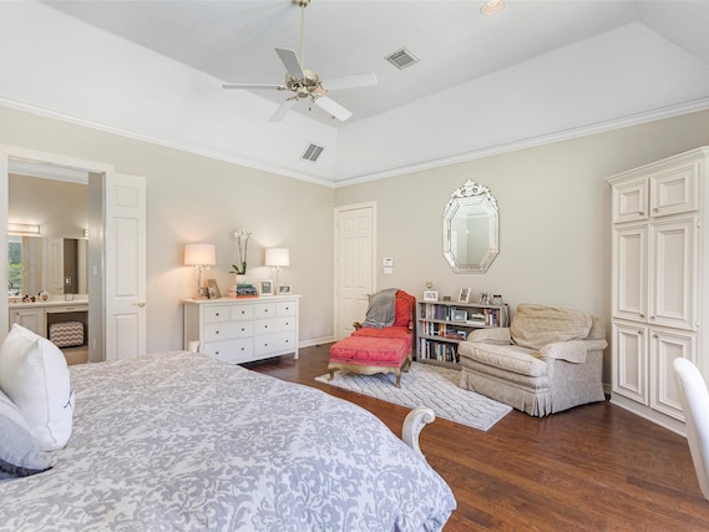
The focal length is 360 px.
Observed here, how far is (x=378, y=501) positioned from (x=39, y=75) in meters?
4.33

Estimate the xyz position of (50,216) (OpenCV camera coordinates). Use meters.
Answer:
(-4.83, -0.79, 5.53)

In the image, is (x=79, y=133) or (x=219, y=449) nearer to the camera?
(x=219, y=449)

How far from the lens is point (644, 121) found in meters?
3.67

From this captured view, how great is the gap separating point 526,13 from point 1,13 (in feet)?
14.3

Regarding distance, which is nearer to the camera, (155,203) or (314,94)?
(314,94)

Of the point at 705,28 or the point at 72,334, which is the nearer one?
the point at 705,28

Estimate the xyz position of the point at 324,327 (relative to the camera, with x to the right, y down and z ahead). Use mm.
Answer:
(-527, 1050, 6213)

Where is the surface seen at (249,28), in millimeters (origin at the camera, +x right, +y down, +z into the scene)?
(-986, -2229, 3349)

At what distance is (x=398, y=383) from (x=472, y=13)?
3569 mm

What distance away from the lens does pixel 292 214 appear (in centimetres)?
573

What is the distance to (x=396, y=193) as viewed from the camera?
564 cm

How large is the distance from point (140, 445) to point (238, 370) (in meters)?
0.90

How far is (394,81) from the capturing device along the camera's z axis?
4345mm

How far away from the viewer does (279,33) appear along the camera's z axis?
343cm

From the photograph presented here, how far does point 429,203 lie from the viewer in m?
5.29

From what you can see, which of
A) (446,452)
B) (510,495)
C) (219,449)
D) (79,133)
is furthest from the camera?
(79,133)

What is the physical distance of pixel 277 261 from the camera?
5166mm

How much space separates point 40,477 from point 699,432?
2.32 meters

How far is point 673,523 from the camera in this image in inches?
74.5

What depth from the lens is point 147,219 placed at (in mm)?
4118

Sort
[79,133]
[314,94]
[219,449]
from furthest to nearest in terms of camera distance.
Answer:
[79,133] → [314,94] → [219,449]

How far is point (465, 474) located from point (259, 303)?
10.6 feet
